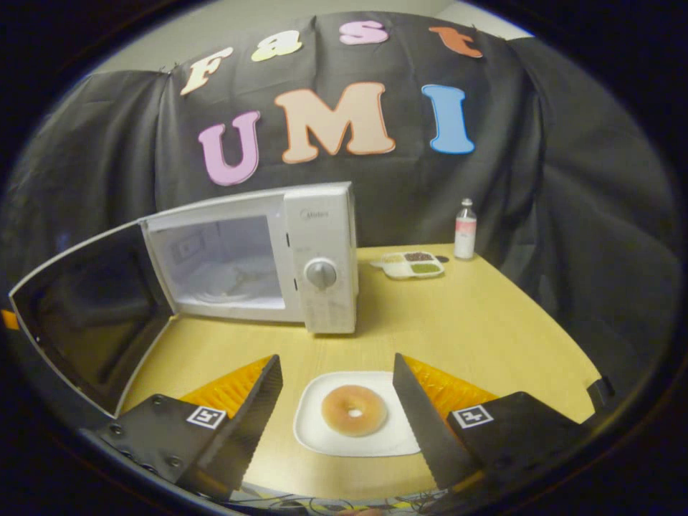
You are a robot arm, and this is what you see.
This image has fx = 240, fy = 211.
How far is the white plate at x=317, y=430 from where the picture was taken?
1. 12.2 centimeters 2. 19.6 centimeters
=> 2
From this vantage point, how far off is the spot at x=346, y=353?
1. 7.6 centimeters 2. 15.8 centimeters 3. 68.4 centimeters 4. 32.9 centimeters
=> 4
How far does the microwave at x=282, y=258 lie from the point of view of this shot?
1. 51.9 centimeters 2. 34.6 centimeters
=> 2
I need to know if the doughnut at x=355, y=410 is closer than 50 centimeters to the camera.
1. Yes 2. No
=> 1
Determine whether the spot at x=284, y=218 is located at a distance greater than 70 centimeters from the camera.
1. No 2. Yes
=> 1
